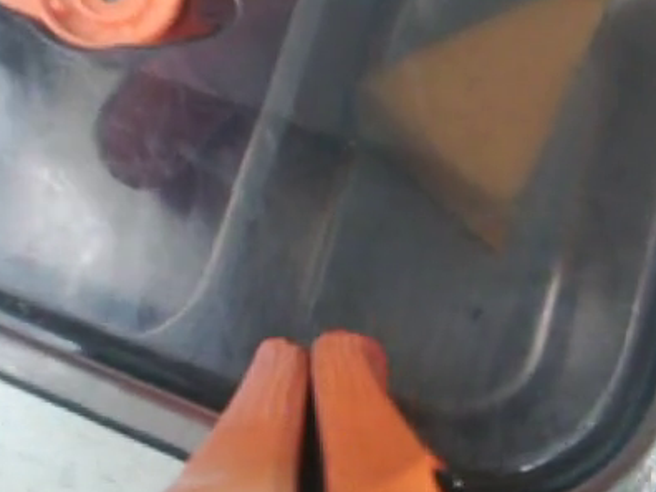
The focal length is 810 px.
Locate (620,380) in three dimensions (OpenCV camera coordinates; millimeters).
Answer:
(51, 23, 146)

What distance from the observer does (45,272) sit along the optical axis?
8.93 inches

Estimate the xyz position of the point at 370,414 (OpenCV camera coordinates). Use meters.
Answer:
(0.005, 0.019, 0.095)

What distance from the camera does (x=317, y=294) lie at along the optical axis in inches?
8.58

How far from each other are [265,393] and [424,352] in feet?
0.382

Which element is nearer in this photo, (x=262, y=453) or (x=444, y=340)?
(x=262, y=453)

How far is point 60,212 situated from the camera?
0.754ft

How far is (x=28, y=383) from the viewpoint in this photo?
15.1 centimetres

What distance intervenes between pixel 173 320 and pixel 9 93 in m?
0.086

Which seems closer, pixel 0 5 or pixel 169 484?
pixel 0 5

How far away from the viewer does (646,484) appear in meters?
0.137

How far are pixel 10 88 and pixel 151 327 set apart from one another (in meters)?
0.085

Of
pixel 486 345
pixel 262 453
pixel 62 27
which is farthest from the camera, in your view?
pixel 486 345

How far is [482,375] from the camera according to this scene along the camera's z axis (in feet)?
0.677

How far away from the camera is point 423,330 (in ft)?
0.696

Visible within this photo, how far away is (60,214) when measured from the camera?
0.754ft

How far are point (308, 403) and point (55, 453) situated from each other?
0.146m

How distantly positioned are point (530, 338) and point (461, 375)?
0.019 m

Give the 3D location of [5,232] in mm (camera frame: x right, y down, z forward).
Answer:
(-91, -4, 231)

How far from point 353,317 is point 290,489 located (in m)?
0.135

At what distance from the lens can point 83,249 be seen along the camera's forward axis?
0.227 metres

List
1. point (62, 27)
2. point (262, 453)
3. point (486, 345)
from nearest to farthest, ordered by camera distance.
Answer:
1. point (262, 453)
2. point (62, 27)
3. point (486, 345)

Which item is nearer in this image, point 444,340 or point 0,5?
point 0,5
